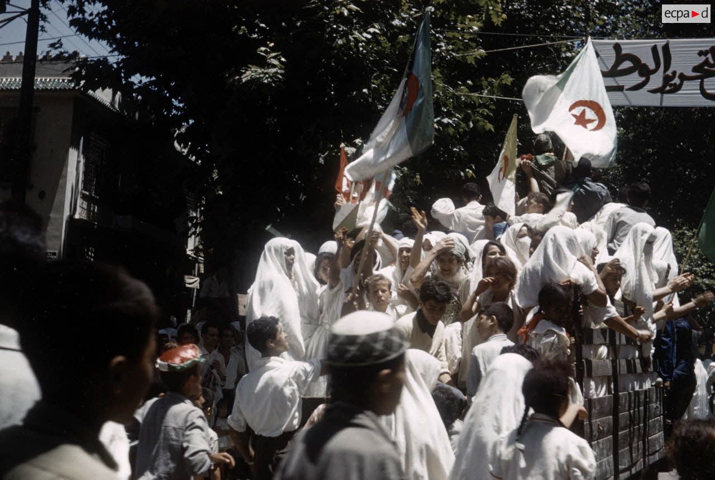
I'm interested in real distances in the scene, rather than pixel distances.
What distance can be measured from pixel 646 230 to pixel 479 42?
13.2 metres

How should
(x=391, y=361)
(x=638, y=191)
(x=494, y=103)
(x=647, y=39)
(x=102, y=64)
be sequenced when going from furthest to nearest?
(x=494, y=103) → (x=102, y=64) → (x=647, y=39) → (x=638, y=191) → (x=391, y=361)

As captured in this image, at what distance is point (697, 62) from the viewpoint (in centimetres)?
1182

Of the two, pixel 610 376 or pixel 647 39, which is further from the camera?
pixel 647 39

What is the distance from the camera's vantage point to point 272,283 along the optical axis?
265 inches

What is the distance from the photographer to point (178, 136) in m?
15.0

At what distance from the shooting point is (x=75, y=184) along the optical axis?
21781 mm

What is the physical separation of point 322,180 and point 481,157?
4.89 meters

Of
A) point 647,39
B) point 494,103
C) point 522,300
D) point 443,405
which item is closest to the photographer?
point 443,405

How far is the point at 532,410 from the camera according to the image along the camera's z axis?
3.96 m

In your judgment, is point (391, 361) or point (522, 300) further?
point (522, 300)

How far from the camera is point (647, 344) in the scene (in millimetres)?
6984

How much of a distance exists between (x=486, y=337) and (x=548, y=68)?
651 inches

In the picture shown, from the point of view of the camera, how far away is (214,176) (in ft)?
49.8

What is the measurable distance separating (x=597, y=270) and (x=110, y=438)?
5413 millimetres

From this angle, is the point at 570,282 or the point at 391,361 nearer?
the point at 391,361

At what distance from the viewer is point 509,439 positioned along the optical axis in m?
3.99

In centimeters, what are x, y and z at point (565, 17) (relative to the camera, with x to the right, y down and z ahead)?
(525, -564, 2114)

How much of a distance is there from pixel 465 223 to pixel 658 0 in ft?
59.5

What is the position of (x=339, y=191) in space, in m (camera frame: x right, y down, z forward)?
(-0.18, -0.50, 8.57)

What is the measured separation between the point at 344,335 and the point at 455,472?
1881 mm

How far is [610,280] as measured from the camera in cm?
659

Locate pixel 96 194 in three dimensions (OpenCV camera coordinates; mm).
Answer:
(-7348, -1292, 23547)
